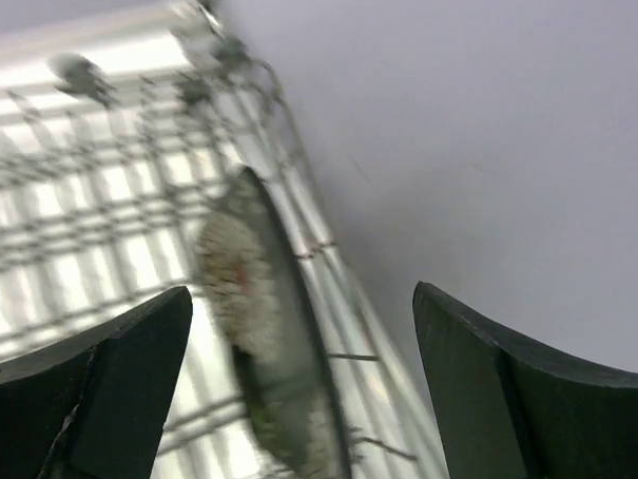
Query: Of the two, point 63,39 and point 481,139, which is closest to the camera?
Result: point 481,139
Query: which is nearer, point 227,65 or point 508,1
Result: point 508,1
Query: Say whether point 0,154 is located less than 530 mm from the camera that shot this.
Result: yes
